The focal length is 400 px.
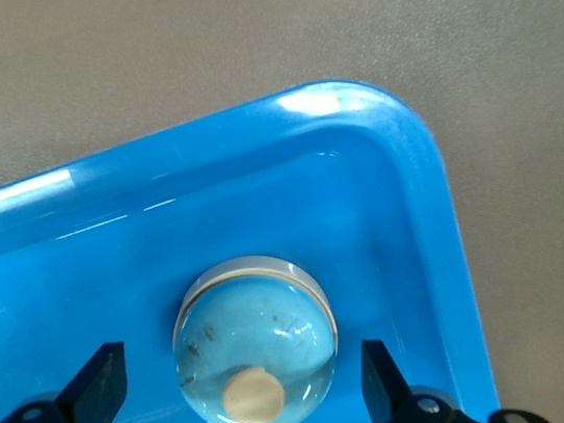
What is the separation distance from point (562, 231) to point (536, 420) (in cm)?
10.2

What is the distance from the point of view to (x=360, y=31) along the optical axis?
5.89 inches

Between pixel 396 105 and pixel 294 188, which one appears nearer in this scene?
pixel 396 105

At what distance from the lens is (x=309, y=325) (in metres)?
0.137

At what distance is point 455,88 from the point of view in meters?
0.156

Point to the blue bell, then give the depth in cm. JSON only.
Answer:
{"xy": [253, 357], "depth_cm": 13.1}

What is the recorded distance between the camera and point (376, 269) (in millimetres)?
166

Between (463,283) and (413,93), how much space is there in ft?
0.239

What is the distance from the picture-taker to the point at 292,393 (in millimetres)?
136

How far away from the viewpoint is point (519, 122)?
0.160 metres

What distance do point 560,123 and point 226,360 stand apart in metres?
0.156

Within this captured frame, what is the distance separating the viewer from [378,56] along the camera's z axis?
0.152 metres

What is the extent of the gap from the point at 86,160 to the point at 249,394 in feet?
0.292

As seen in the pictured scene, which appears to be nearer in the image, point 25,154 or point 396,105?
point 396,105

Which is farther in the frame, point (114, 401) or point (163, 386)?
point (163, 386)

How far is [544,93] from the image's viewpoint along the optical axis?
0.519ft

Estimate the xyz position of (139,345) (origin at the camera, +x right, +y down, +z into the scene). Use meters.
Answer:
(-0.060, 0.057, 0.169)

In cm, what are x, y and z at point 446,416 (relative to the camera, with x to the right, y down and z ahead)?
(4.1, 5.1, 10.2)
